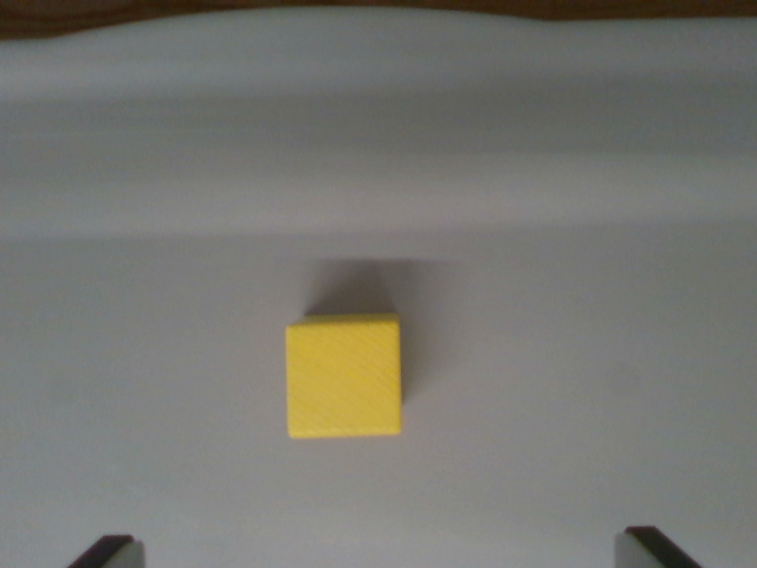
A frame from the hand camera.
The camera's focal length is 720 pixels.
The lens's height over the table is thirty-two centimetres.
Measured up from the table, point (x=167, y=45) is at eight centimetres.
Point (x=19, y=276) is zero centimetres above the table.
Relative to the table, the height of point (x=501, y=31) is nine centimetres.
